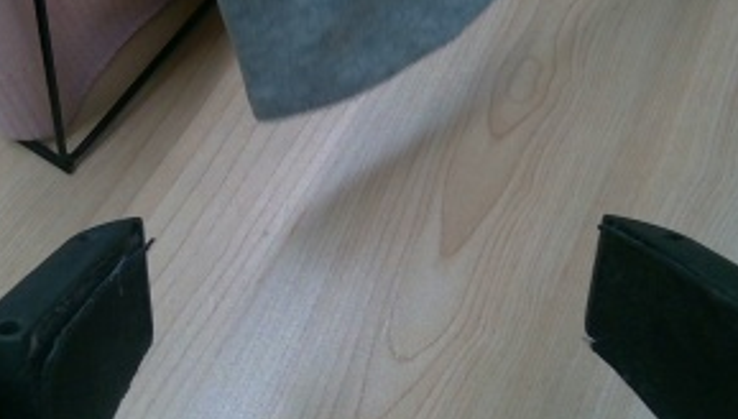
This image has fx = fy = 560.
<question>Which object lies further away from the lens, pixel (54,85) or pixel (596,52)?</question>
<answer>pixel (596,52)</answer>
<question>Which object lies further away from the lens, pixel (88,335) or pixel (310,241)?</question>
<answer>pixel (310,241)</answer>
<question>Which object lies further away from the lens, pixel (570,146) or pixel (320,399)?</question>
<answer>pixel (570,146)</answer>
